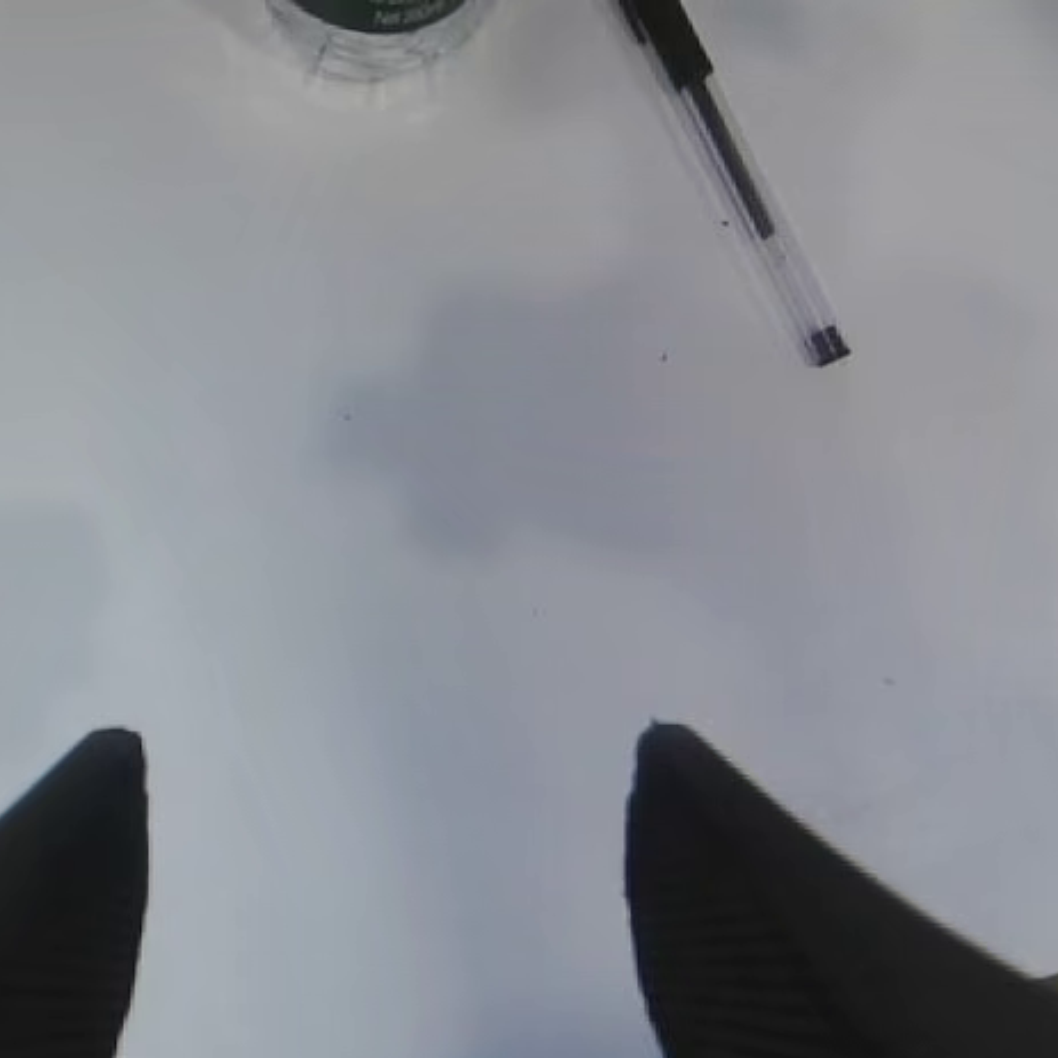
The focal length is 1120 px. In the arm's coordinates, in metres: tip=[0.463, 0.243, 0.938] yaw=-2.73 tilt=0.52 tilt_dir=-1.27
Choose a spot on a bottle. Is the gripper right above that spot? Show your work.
Bottle: at (348, 39)
Where the gripper would land: (335, 733)
Error right in the image ≈ -0.001 m
Error up in the image ≈ 0.166 m
Image right, in the arm's axes = (cos(yaw), sin(yaw)) = (cos(-2.73), sin(-2.73)) = (-0.916, -0.400)
Image up, in the arm's axes = (-sin(yaw), cos(yaw)) = (0.400, -0.916)
Move = error right * image right + error up * image up = -0.001 * (-0.916, -0.400) + 0.166 * (0.400, -0.916) = (0.067, -0.152) m
Goal = tip + move = (0.463, 0.243) + (0.067, -0.152) = (0.530, 0.091) m
Distance to move = sqrt(0.067^2 + (-0.152)^2) = 0.166 m
Lined up (within 0.02 m)? 0.166 >= 0.02, so no
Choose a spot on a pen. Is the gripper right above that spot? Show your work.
Pen: at (819, 343)
Where the gripper would land: (335, 733)
Error right in the image ≈ 0.124 m
Error up in the image ≈ 0.101 m
Image right, in the arm's axes = (cos(yaw), sin(yaw)) = (cos(-2.73), sin(-2.73)) = (-0.916, -0.400)
Image up, in the arm's axes = (-sin(yaw), cos(yaw)) = (0.400, -0.916)
Move = error right * image right + error up * image up = 0.124 * (-0.916, -0.400) + 0.101 * (0.400, -0.916) = (-0.073, -0.142) m
Goal = tip + move = (0.463, 0.243) + (-0.073, -0.142) = (0.390, 0.101) m
Distance to move = sqrt((-0.073)^2 + (-0.142)^2) = 0.160 m
Lined up (within 0.02 m)? 0.160 >= 0.02, so no
